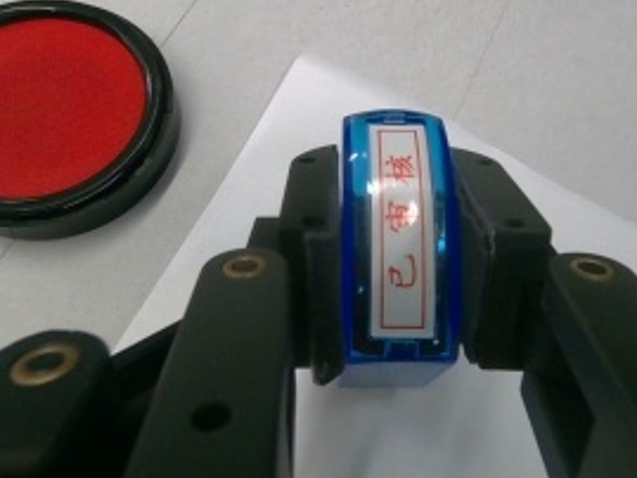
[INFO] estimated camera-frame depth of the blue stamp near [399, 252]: 9.3 centimeters
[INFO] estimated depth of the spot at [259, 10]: 16.6 centimeters
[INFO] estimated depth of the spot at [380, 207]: 9.4 centimeters
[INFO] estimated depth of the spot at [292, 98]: 15.4 centimeters
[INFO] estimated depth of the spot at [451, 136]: 15.2 centimeters
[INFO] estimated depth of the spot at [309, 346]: 9.0 centimeters
